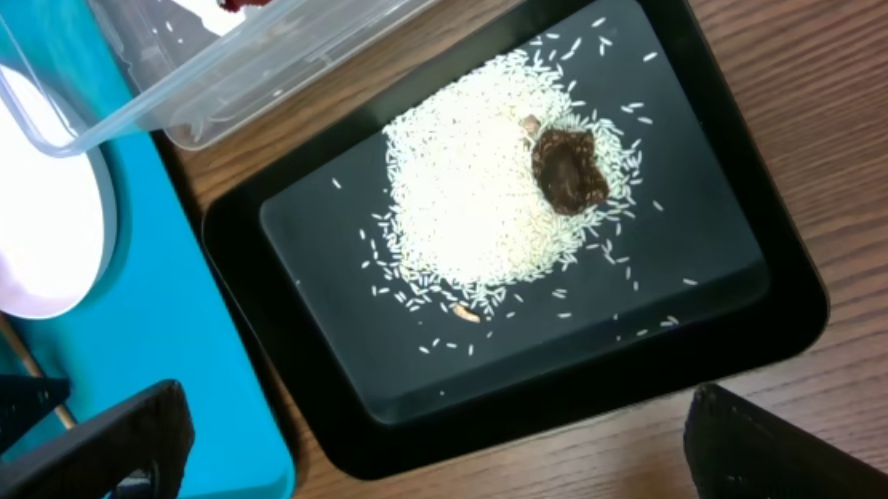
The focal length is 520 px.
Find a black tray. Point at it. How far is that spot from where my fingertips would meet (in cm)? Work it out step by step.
Where the fingertips would meet: pixel (434, 411), depth ~ 9.5 cm
Black tray: pixel (402, 408), depth ~ 33.2 cm
Ahead = object depth - fingertip depth = 33.2 - 9.5 = 23.7 cm
Right of the fingertips ~ -2.1 cm
Down from the fingertips ~ 8.6 cm
Total distance = sqrt(ahead**2 + right**2 + down**2) = sqrt(23.7**2 + (-2.1)**2 + 8.6**2) = 25.3 cm
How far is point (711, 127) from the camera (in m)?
0.24
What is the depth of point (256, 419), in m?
0.37
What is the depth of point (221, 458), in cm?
39.0
